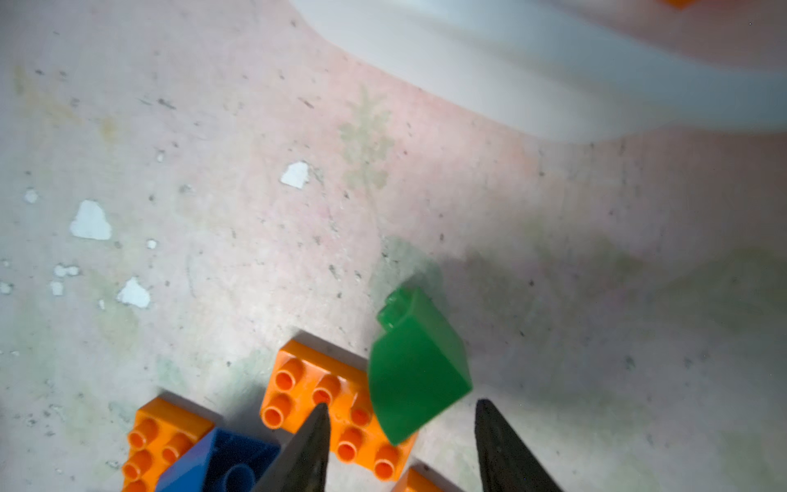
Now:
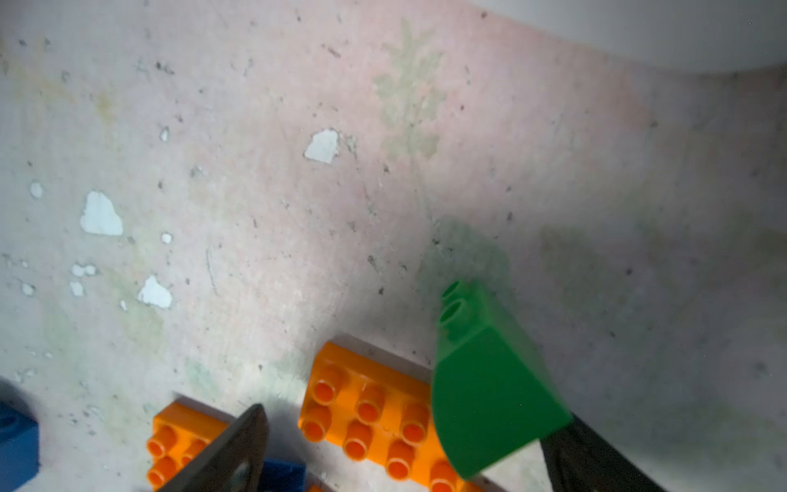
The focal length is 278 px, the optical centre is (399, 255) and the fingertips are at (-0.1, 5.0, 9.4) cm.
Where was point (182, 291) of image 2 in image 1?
[161, 292]
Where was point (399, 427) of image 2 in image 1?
[349, 414]
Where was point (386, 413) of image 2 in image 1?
[339, 402]
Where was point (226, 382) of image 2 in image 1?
[195, 378]
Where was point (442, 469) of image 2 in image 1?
[386, 451]
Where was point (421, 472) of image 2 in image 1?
[368, 454]
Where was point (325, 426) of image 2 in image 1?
[284, 413]
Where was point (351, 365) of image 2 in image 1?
[310, 359]
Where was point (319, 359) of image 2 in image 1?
[282, 353]
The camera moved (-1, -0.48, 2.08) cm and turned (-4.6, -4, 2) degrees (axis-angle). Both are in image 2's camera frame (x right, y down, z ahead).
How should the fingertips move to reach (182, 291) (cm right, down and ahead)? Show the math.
Same point in image 1: (161, 292)
Lens distortion: small
Corrected for the turn = (161, 292) rotated by (4.6, 4, -2) degrees = (195, 276)
Shift in y = 276 - 291 = -15 px
Pixels from centre = 276 - 255 = 21 px
Depth = (focal length * move down - pixels from centre * move ahead) / shift = (278 * (-0.48) - 21 * 2.08) / (-15) = (-133.44 - 43.68) / (-15) = -177.12 / (-15) = 11.8 cm
Right of the camera: about -9.3 cm
Down from the camera: about 1.4 cm
Offset = (right, down, depth) - fingertips = (-9.3, 1.4, 11.8) - (-0.1, 5.0, 9.4) = (-9.2, -3.6, 2.4) cm
Is that point where the fingertips would close? no
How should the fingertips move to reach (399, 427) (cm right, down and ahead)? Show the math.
Same point in image 1: (349, 414)
Lens distortion: small
Corrected for the turn = (349, 414) rotated by (4.6, 4, -2) degrees = (375, 386)
Shift in y = 386 - 427 = -41 px
Pixels from centre = 386 - 255 = 131 px
Depth = (focal length * move down - pixels from centre * move ahead) / shift = (278 * (-0.48) - 131 * 2.08) / (-41) = (-133.44 - 272.48) / (-41) = -405.92 / (-41) = 9.9 cm
Right of the camera: about 0.0 cm
Down from the camera: about 5.7 cm
Offset = (right, down, depth) - fingertips = (0.0, 5.7, 9.9) - (-0.1, 5.0, 9.4) = (0.1, 0.7, 0.5) cm
Is that point where the fingertips would close? yes
